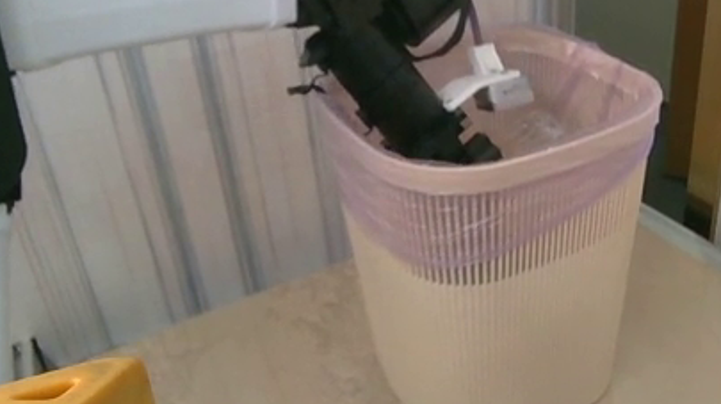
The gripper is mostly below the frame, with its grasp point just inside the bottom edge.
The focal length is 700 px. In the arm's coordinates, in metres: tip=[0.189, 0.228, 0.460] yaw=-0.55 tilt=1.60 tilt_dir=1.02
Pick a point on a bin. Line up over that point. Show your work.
Bin: pixel (494, 266)
Where the gripper would land: below the image
Error right in the image ~ 0.026 m
Error up in the image ~ 0.343 m
Image right, in the arm's axes = (cos(yaw), sin(yaw)) = (cos(-0.55), sin(-0.55)) = (0.853, -0.523)
Image up, in the arm's axes = (-sin(yaw), cos(yaw)) = (0.523, 0.853)
Move = error right * image right + error up * image up = 0.026 * (0.853, -0.523) + 0.343 * (0.523, 0.853) = (0.202, 0.279) m
New position = tip + move = (0.189, 0.228) + (0.202, 0.279) = (0.391, 0.507) m
Distance to move = sqrt(0.202**2 + 0.279**2) = 0.344 m
Lined up to begin with (within 0.02 m)? 0.344 >= 0.02, so no
